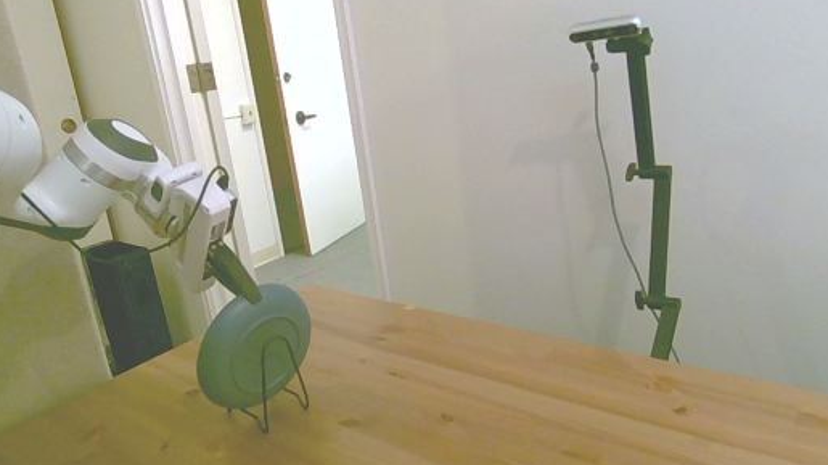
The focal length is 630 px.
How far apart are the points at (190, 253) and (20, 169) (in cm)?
28.9
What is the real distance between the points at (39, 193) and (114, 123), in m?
0.132
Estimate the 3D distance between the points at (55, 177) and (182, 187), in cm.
16.3
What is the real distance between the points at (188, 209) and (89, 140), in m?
0.152
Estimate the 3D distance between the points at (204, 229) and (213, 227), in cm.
2.2
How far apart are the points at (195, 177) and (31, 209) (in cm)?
19.8
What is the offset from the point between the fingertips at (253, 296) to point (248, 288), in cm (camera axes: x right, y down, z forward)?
-0.5, -1.2, -0.5
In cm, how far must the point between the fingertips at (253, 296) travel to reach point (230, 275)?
4.2
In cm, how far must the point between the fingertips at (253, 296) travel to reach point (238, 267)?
4.5
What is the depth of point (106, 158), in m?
0.822
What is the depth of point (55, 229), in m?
0.828
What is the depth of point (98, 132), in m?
0.821
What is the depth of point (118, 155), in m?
0.827
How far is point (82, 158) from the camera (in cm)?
81.7
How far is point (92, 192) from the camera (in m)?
0.833
